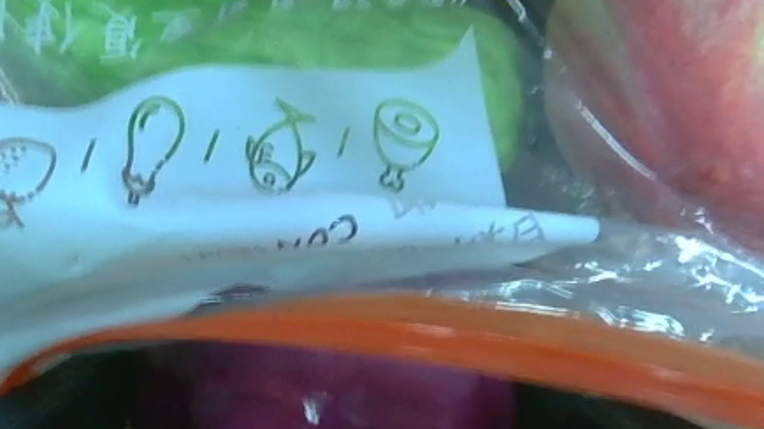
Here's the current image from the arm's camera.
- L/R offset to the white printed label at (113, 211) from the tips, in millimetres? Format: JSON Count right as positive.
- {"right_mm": -29}
